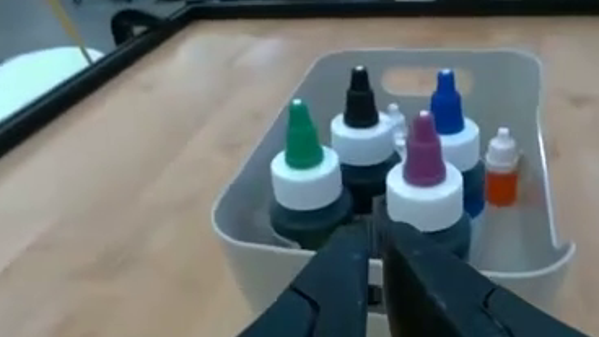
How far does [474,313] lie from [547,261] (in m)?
0.164

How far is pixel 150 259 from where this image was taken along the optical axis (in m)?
0.326

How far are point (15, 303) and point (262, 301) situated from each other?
17.4cm

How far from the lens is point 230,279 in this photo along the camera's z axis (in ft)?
0.993

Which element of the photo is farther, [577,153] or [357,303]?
[577,153]

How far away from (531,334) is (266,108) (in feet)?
1.406

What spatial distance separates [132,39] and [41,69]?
753 mm

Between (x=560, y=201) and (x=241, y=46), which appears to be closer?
(x=560, y=201)

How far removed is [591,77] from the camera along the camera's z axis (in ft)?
1.477

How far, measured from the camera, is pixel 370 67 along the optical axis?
1.137ft

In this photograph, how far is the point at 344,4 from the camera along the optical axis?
0.666 meters

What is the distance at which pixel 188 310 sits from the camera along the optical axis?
0.946ft

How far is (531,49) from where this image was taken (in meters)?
0.518

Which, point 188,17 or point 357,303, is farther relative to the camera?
point 188,17

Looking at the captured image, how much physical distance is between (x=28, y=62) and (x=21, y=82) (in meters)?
0.126

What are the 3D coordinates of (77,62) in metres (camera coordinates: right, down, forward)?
(-0.526, -0.252, 1.259)

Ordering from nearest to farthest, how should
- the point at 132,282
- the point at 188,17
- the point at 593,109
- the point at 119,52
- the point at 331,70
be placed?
the point at 132,282 → the point at 331,70 → the point at 593,109 → the point at 119,52 → the point at 188,17

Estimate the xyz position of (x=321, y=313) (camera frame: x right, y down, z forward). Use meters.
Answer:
(0.003, 0.018, 0.068)

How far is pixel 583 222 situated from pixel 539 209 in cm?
8.0

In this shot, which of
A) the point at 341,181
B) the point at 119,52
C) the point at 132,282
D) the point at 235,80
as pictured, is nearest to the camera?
the point at 341,181

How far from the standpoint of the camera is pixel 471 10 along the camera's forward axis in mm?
615

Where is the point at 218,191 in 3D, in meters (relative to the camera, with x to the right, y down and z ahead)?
(-0.057, 0.016, 0.380)

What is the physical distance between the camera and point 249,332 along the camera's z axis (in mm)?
65
